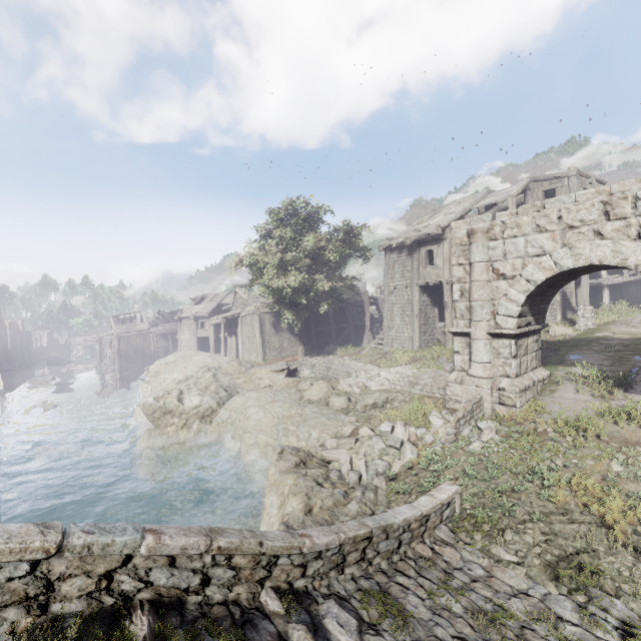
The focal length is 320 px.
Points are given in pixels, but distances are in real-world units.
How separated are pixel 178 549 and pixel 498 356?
397 inches

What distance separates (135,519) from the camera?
36.9 feet

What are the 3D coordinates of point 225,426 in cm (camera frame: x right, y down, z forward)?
(-454, 506, 1536)

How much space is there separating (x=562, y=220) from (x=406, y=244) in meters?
12.1

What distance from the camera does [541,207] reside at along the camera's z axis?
9.21m

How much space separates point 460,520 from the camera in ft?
22.6

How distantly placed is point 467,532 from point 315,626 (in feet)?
13.5

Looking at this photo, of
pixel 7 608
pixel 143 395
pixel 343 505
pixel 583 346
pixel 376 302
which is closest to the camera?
pixel 7 608

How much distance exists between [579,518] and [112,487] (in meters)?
16.1

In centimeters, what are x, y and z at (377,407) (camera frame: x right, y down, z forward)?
(222, 340, 1257)

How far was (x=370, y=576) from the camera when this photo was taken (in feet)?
16.9

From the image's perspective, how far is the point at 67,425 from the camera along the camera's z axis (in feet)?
80.9

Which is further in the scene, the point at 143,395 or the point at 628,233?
the point at 143,395

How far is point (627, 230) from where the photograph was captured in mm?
7848

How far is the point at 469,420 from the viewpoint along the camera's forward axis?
32.1 feet

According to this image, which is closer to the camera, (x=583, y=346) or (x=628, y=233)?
(x=628, y=233)

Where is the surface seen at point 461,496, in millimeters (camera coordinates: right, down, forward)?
(3274, 4090, 7457)

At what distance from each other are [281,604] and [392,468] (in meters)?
6.00

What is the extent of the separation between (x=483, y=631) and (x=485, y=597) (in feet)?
2.55

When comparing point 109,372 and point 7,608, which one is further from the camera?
point 109,372

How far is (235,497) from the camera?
11.1 metres

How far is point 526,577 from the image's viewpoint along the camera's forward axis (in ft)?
18.0

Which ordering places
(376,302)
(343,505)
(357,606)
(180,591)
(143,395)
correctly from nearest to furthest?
1. (180,591)
2. (357,606)
3. (343,505)
4. (143,395)
5. (376,302)
